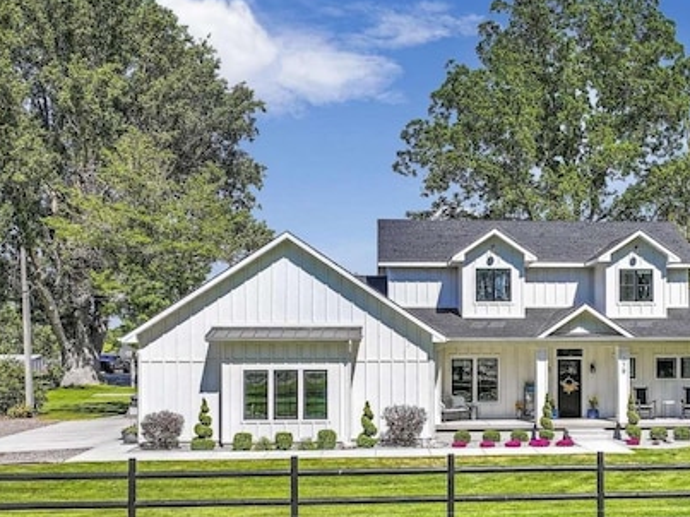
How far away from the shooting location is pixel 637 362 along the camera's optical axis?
2689 cm

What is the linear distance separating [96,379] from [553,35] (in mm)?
34168

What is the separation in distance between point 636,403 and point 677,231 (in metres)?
7.66

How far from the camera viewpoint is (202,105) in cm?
5421

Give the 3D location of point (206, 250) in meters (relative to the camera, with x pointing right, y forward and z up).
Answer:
(-5.47, 32.78, 0.30)

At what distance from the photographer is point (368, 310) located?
23825 millimetres

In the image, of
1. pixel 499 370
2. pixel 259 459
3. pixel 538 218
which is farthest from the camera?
pixel 538 218

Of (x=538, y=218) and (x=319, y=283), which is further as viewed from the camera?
(x=538, y=218)

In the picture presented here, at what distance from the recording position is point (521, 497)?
1039 cm

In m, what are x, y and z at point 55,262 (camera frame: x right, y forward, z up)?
(-16.52, 48.11, -0.25)

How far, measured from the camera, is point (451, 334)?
84.7 feet

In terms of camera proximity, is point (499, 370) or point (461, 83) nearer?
point (499, 370)

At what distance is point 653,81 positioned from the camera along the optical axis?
139ft

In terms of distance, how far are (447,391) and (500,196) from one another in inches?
752

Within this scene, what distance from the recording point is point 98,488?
59.6 ft

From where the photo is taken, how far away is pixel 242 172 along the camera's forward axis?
190 ft

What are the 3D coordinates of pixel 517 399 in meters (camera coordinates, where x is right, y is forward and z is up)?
(5.81, 26.69, -4.75)

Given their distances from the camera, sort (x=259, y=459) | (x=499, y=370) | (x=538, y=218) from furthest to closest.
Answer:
(x=538, y=218) > (x=499, y=370) > (x=259, y=459)

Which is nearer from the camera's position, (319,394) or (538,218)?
(319,394)

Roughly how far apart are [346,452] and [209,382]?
15.1ft

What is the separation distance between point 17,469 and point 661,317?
20500 millimetres

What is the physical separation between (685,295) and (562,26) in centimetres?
2139

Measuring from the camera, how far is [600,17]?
4343cm
